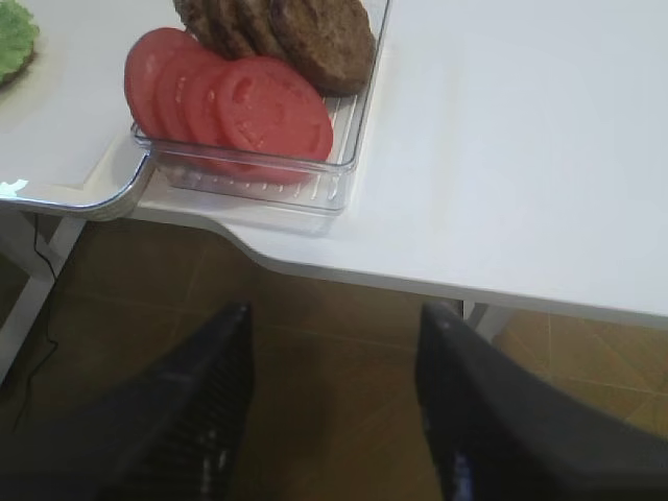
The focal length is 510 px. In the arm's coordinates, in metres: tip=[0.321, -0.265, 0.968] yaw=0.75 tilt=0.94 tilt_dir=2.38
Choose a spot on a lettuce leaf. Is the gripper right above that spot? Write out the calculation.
Lettuce leaf: at (19, 33)
Going straight down, the gripper lands at: (354, 450)
Gap right in the picture ≈ -0.250 m
Gap up in the picture ≈ 0.292 m
Picture right, in the arm's axes = (cos(yaw), sin(yaw)) = (cos(0.75), sin(0.75)) = (0.732, 0.682)
Picture up, in the arm's axes = (-sin(yaw), cos(yaw)) = (-0.682, 0.732)
Move = gap right * picture right + gap up * picture up = -0.250 * (0.732, 0.682) + 0.292 * (-0.682, 0.732) = (-0.382, 0.043) m
New position = tip + move = (0.321, -0.265) + (-0.382, 0.043) = (-0.061, -0.222) m
Distance to move = sqrt((-0.382)^2 + 0.043^2) = 0.384 m
Lined up (within 0.02 m)? 0.384 >= 0.02, so no
